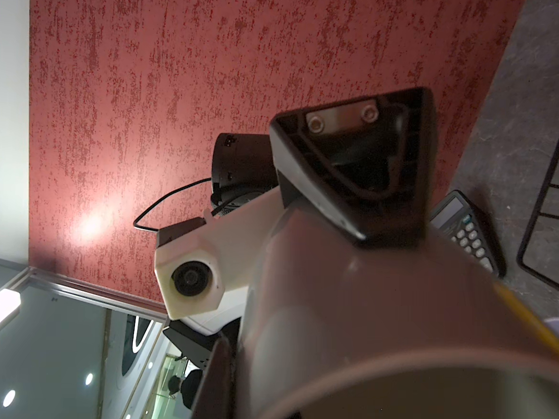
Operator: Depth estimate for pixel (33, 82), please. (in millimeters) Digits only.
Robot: 647
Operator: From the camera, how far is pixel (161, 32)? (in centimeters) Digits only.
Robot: 61.7
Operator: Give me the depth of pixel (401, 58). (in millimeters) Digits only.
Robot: 653
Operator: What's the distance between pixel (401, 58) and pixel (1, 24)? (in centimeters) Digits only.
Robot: 86.0
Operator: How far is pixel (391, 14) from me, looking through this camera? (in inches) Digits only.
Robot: 24.5
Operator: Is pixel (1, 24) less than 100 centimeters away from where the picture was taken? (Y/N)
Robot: Y.
